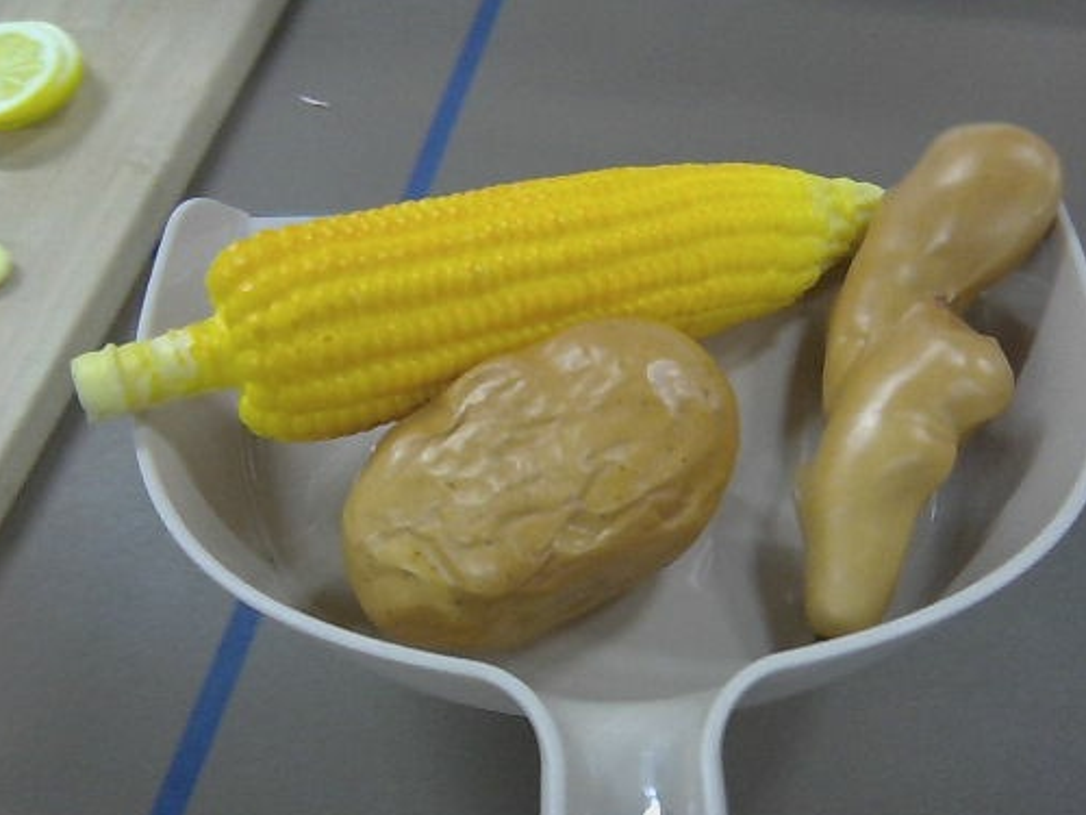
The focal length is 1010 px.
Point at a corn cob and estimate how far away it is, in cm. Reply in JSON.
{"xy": [504, 279], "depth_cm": 20.1}
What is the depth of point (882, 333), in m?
0.218
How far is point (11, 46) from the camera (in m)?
0.421
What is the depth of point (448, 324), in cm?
19.9
